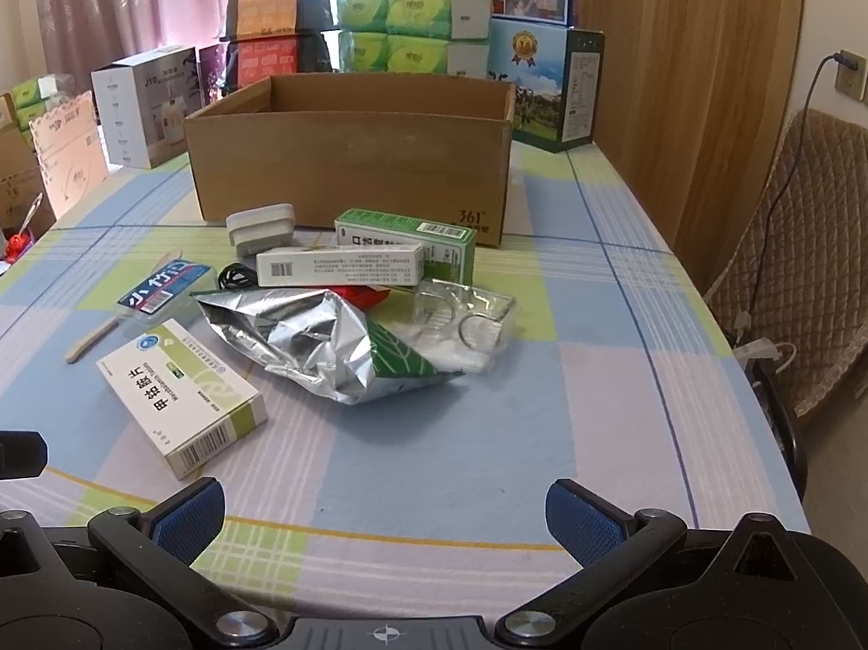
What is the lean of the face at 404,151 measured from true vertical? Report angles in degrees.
2

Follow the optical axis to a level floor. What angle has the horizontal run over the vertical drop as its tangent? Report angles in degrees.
52

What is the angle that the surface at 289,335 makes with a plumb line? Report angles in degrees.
47

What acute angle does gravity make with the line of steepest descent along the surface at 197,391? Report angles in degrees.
89

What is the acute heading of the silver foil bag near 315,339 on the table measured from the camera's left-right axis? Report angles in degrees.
31

